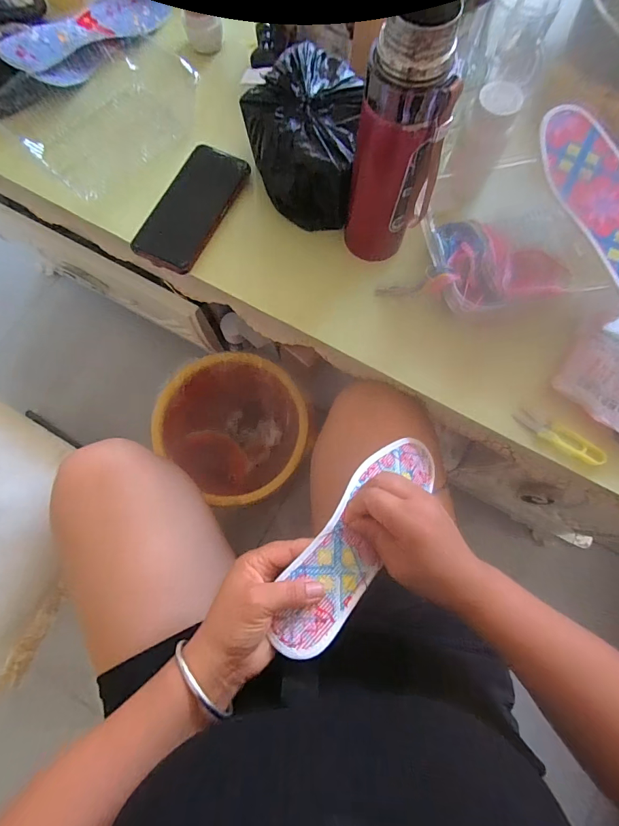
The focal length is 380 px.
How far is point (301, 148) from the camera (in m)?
0.385
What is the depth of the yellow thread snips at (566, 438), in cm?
38.8
